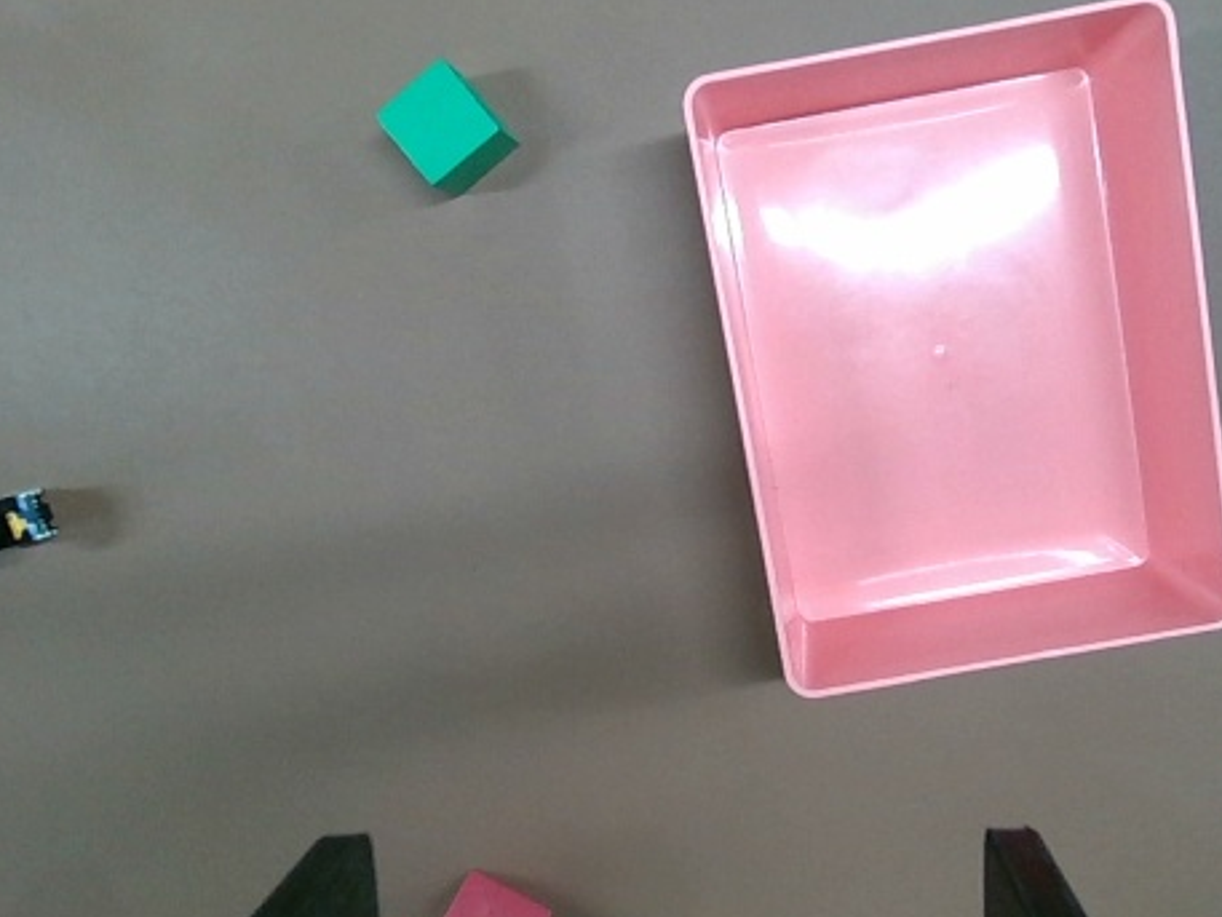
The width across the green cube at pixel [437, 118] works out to 5.9 cm.
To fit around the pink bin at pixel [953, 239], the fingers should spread 26.0 cm.
